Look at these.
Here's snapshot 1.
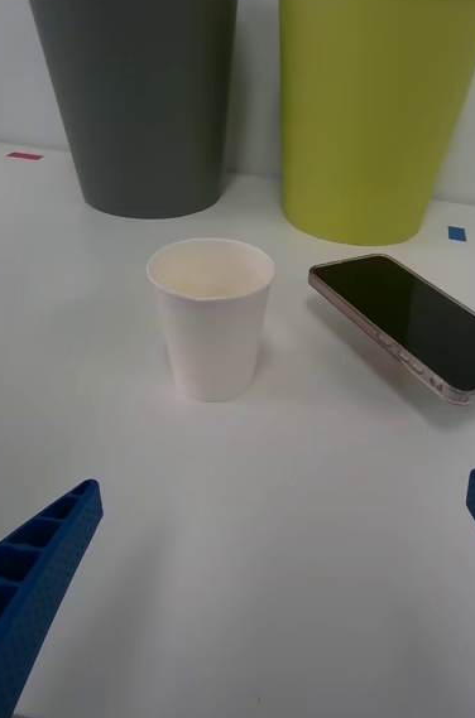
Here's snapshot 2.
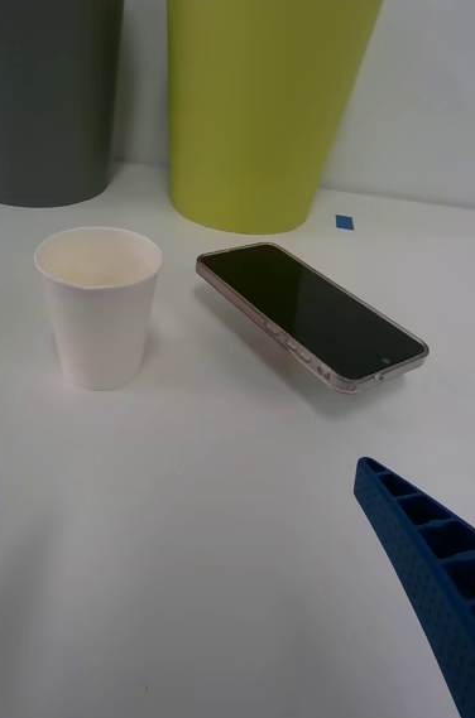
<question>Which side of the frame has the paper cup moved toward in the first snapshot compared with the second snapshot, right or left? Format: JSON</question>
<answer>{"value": "right"}</answer>
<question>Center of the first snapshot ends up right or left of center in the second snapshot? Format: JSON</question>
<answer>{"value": "left"}</answer>
